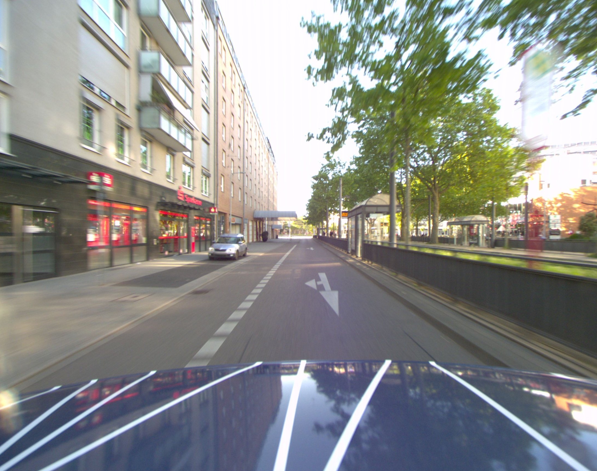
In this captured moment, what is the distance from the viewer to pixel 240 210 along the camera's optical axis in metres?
33.7

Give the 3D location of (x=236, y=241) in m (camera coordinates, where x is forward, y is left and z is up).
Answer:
(16.60, 4.05, -0.43)

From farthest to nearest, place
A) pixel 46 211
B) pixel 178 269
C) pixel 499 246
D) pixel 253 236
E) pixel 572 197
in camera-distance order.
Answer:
pixel 572 197 > pixel 253 236 > pixel 499 246 > pixel 178 269 > pixel 46 211

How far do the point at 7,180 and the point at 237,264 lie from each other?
28.7 ft

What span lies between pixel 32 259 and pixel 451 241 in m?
34.7

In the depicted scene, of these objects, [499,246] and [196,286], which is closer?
[196,286]

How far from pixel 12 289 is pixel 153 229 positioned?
7.06 m

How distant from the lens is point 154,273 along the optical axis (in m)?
10.4

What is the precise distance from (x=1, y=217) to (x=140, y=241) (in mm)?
5087

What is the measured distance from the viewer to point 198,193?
1996 cm

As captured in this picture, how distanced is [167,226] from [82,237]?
243 inches

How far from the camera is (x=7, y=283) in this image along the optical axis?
8.35 m

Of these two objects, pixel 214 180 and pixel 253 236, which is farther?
pixel 253 236

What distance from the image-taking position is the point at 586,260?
11.4 meters

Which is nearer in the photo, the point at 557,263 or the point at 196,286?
the point at 196,286

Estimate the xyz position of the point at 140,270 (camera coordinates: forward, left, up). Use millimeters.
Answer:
(11057, 6860, -1539)

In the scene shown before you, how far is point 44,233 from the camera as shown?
916cm

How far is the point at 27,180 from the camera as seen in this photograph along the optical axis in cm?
765

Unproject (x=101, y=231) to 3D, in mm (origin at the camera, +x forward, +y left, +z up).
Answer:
(12156, 9370, 180)

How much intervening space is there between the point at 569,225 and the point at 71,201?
80.4 meters

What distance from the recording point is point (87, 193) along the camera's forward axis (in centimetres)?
977

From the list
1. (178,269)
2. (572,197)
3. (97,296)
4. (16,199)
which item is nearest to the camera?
(97,296)

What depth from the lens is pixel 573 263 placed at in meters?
11.3
